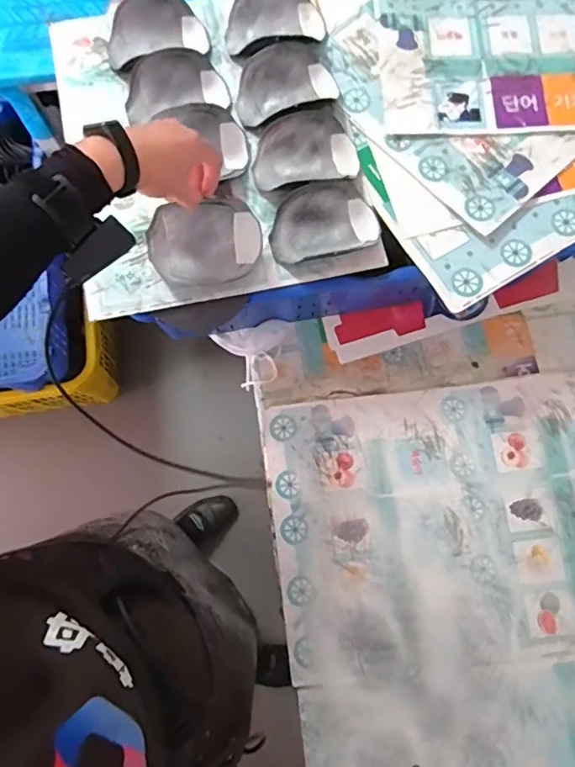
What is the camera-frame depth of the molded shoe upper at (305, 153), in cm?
72.5
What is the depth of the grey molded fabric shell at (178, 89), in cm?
76.0
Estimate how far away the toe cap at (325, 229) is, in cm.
71.1
